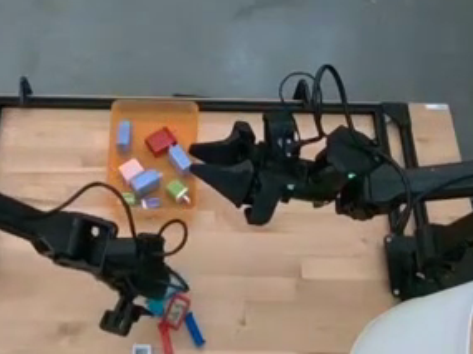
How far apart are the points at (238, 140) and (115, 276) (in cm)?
29.7
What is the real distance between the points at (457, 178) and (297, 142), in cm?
22.1
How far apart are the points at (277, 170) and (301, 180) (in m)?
0.035
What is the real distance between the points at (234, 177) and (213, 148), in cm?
7.2
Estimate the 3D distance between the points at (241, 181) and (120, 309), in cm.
33.6
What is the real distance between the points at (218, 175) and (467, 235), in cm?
45.0
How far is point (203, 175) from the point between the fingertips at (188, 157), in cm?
3.9
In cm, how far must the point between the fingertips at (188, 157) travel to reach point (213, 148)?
4.7
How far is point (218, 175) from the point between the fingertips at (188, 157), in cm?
5.3
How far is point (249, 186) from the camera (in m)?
0.653
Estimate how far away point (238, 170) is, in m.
0.656
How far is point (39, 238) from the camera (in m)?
0.738
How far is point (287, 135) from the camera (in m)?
0.646
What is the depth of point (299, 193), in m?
0.704
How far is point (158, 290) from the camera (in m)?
0.833
